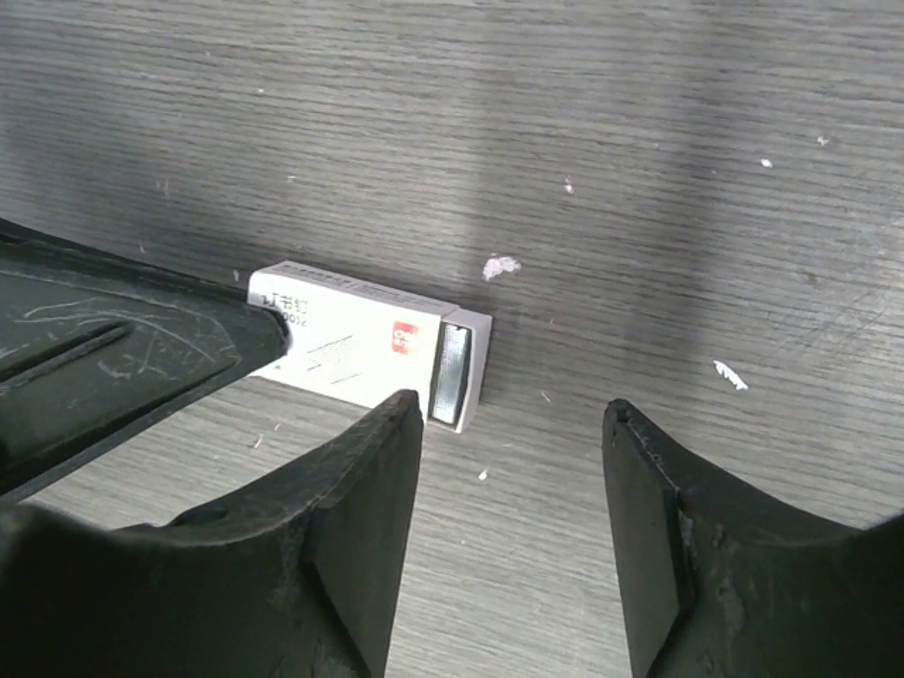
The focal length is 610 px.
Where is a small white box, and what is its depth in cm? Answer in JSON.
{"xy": [383, 339], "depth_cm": 15.7}
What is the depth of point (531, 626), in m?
0.194
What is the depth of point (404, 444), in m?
0.126
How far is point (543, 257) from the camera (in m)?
0.155
